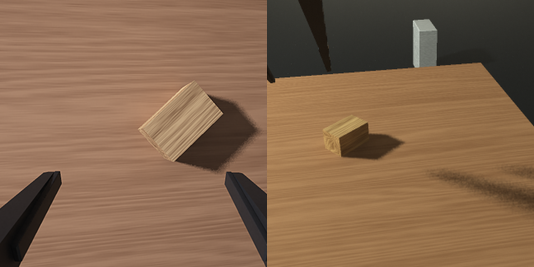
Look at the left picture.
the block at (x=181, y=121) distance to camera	19.8 centimeters
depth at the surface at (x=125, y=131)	22.5 centimeters
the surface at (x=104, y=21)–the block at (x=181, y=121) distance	10.7 centimeters
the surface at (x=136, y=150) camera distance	22.5 centimeters
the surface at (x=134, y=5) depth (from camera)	22.6 centimeters
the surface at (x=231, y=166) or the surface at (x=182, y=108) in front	the surface at (x=182, y=108)
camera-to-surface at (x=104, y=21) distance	22.3 centimeters
